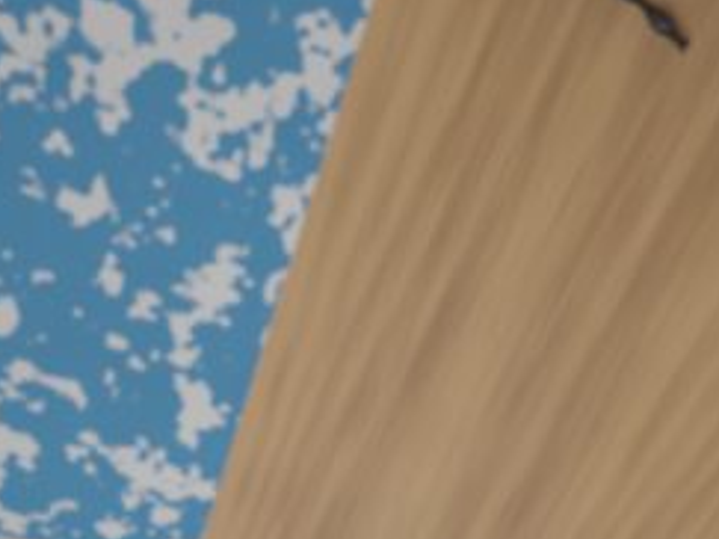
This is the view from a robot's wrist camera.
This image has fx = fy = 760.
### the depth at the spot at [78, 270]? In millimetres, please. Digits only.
222

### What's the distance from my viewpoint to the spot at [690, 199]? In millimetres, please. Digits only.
203

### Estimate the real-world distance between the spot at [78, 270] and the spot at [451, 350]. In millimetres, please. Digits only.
109

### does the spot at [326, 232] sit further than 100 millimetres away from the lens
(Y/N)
Y

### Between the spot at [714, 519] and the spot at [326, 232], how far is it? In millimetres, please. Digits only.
162

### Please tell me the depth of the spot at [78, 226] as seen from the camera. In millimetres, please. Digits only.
217

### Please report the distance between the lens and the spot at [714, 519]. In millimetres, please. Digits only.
240

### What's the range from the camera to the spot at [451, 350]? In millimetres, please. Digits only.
223

